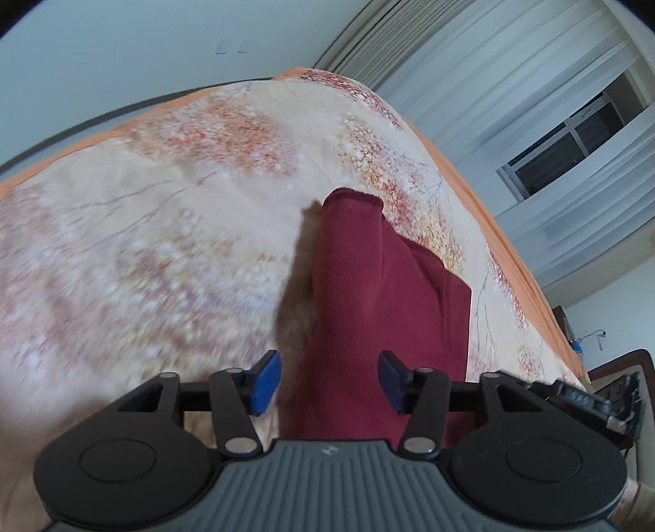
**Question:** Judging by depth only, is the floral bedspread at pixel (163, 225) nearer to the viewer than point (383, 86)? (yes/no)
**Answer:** Yes

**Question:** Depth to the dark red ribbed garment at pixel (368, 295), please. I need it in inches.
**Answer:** 9.1 inches

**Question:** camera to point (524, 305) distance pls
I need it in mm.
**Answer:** 1050 millimetres

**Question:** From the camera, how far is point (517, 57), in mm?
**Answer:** 1411 millimetres

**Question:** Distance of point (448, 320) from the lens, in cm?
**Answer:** 31.7 centimetres

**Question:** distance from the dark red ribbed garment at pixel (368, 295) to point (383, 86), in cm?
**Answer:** 241.5 centimetres

